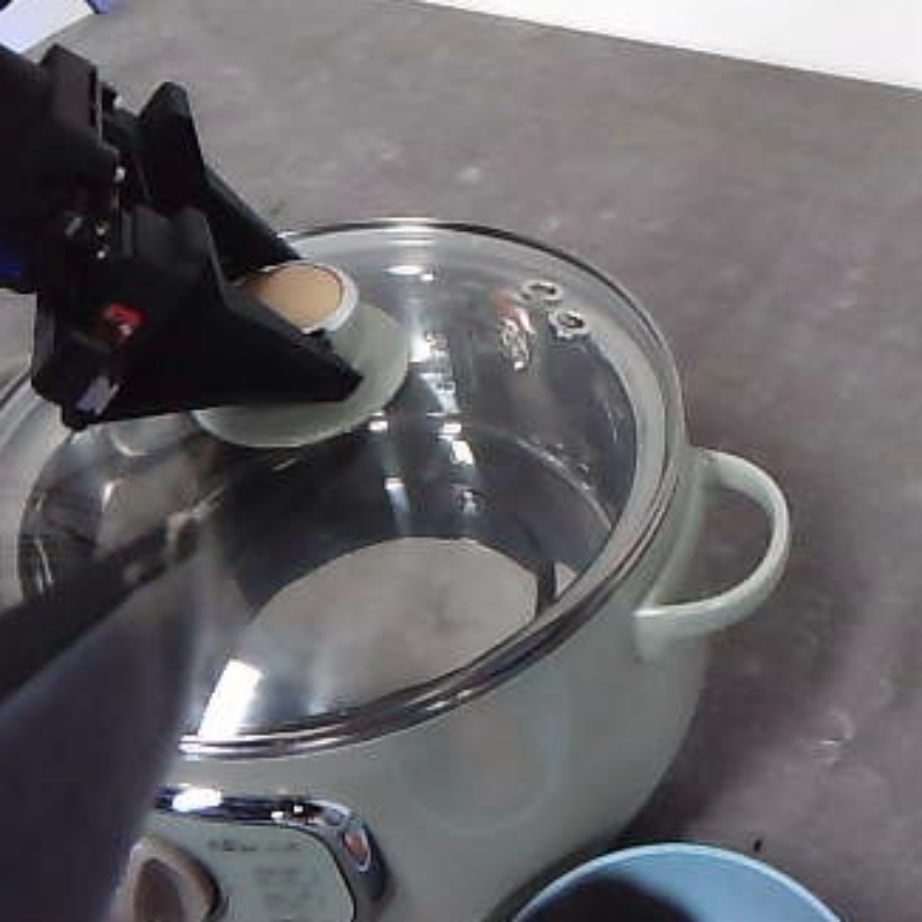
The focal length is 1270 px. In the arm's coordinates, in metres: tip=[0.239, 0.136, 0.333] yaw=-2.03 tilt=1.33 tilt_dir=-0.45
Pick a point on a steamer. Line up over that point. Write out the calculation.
Steamer: at (538, 736)
Going straight down, the gripper lands: below the image
Gap right in the image ≈ -0.020 m
Gap up in the image ≈ 0.134 m
Image right, in the arm's axes = (cos(yaw), sin(yaw)) = (cos(-2.03), sin(-2.03)) = (-0.443, -0.896)
Image up, in the arm's axes = (-sin(yaw), cos(yaw)) = (0.896, -0.443)
Move = gap right × image right + gap up × image up = -0.020 × (-0.443, -0.896) + 0.134 × (0.896, -0.443) = (0.129, -0.041) m
Goal = tip + move = (0.239, 0.136) + (0.129, -0.041) = (0.368, 0.095) m
Distance to move = √(0.129² + (-0.041)²) = 0.135 m
Lined up already (within 0.02 m)? 0.135 ≥ 0.02, so no
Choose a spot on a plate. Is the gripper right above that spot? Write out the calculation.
Plate: at (677, 917)
Going straight down, the gripper lands: below the image
Gap right in the image ≈ 0.019 m
Gap up in the image ≈ 0.118 m
Image right, in the arm's axes = (cos(yaw), sin(yaw)) = (cos(-2.03), sin(-2.03)) = (-0.443, -0.896)
Image up, in the arm's axes = (-sin(yaw), cos(yaw)) = (0.896, -0.443)
Move = gap right × image right + gap up × image up = 0.019 × (-0.443, -0.896) + 0.118 × (0.896, -0.443) = (0.097, -0.069) m
Goal = tip + move = (0.239, 0.136) + (0.097, -0.069) = (0.336, 0.067) m
Distance to move = √(0.097² + (-0.069)²) = 0.119 m
Lined up (within 0.02 m)? 0.119 ≥ 0.02, so no
